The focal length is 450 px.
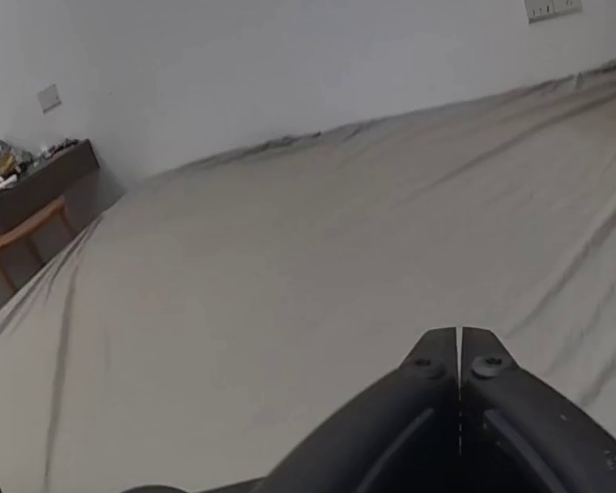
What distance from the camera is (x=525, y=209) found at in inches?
27.94

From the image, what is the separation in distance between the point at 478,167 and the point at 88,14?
5.582ft

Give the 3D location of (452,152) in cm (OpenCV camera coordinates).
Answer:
(34.6, -22.5, 103.1)

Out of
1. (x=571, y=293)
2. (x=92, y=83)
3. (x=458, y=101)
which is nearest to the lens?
(x=571, y=293)

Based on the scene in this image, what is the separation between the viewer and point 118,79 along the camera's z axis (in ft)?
5.768

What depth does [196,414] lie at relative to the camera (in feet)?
2.074

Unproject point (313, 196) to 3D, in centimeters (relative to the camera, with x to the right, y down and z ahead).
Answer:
(1.3, -12.0, 111.6)

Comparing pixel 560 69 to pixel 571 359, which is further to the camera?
pixel 560 69

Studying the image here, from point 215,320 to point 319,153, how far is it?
2.414 ft

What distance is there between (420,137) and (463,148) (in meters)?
0.197

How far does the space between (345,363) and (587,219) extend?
16.91 inches

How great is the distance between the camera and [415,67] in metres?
1.334

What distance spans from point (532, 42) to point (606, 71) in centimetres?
25.9

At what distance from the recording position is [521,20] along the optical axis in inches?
44.52

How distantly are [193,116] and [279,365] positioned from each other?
1312mm

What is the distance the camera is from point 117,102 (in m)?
1.821

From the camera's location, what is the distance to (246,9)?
1.411 metres

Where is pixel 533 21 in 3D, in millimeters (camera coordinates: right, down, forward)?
(663, -680, 1118)

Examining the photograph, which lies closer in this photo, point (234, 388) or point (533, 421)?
point (533, 421)

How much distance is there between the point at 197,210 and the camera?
134.9 cm

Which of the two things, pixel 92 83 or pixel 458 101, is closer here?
pixel 458 101

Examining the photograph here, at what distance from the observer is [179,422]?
0.629m

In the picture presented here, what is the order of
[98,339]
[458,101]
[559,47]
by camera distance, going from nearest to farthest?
1. [98,339]
2. [559,47]
3. [458,101]
